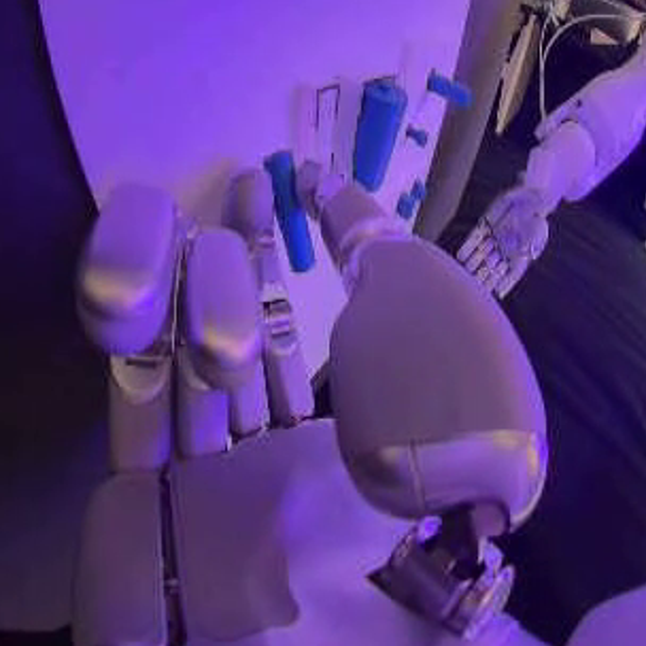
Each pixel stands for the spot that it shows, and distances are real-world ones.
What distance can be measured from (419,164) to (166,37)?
316mm

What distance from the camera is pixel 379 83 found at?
0.487 ft

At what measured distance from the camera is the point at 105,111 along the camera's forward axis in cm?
7.0

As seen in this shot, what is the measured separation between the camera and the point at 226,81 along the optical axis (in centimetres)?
10.0

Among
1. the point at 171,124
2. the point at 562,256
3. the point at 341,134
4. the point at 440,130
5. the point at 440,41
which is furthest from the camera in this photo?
the point at 562,256

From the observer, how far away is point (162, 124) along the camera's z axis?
0.090 metres

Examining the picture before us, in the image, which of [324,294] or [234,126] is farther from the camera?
[324,294]

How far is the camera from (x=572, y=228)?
149.0 centimetres

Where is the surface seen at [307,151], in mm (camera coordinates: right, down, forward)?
(-10, -83, 160)

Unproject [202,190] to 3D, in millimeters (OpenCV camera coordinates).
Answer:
(-58, -49, 122)

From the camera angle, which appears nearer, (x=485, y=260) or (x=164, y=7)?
(x=164, y=7)

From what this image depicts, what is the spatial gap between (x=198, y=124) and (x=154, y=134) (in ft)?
0.067

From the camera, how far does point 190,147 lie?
105mm

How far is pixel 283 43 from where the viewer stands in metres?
0.108

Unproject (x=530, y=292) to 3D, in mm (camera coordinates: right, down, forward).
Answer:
(1007, -81, 1180)

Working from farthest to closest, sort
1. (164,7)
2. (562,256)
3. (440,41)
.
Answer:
(562,256)
(440,41)
(164,7)

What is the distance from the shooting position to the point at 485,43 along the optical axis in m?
0.328

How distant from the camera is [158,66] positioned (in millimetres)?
76

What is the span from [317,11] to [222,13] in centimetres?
5.7

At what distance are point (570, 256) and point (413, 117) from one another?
1.811 m

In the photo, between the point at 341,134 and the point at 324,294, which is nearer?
the point at 341,134

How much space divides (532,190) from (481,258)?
115 millimetres

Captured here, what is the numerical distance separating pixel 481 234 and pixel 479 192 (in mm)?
1373
